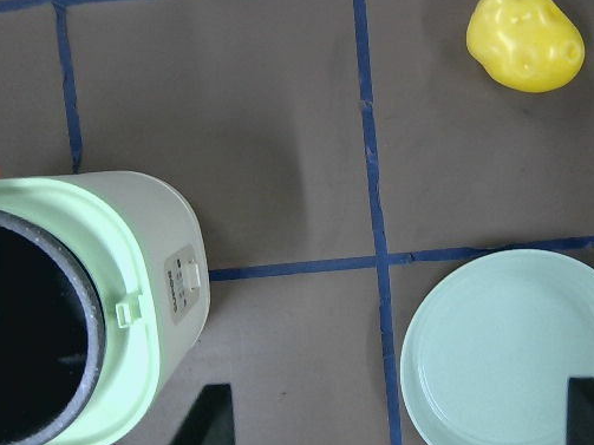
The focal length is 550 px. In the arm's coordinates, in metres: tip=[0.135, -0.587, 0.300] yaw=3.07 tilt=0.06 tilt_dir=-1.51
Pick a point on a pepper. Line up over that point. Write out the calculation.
Pepper: at (524, 40)
Where the gripper would land: (374, 248)
Gap right in the picture ~ 0.113 m
Gap up in the picture ~ 0.161 m
Picture right, in the arm's axes = (cos(yaw), sin(yaw)) = (cos(3.07), sin(3.07)) = (-0.997, 0.072)
Picture up, in the arm's axes = (-sin(yaw), cos(yaw)) = (-0.072, -0.997)
Move = gap right * picture right + gap up * picture up = 0.113 * (-0.997, 0.072) + 0.161 * (-0.072, -0.997) = (-0.124, -0.152) m
Goal = tip + move = (0.135, -0.587) + (-0.124, -0.152) = (0.011, -0.739) m
Distance to move = sqrt((-0.124)**2 + (-0.152)**2) = 0.196 m
Lined up before moving (within 0.02 m)? 0.196 >= 0.02, so no
